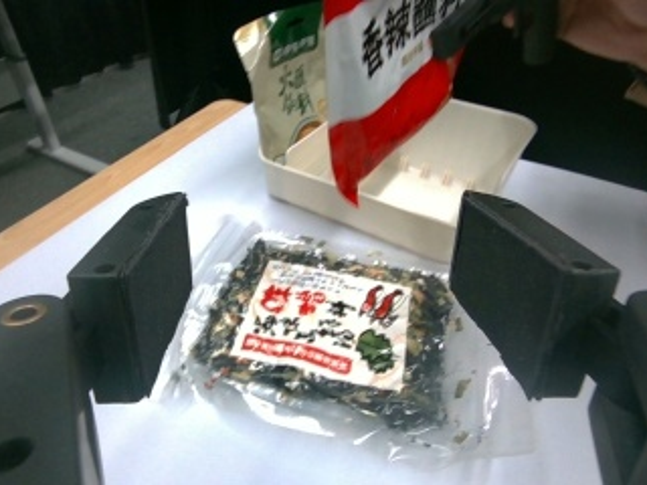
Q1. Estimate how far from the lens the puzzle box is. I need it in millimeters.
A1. I don't see any puzzle box in this image.

Q2. How far into the scene is the beige-and-green pouch, counting from the camera? I need it in millimeters.
A2. ~430 mm

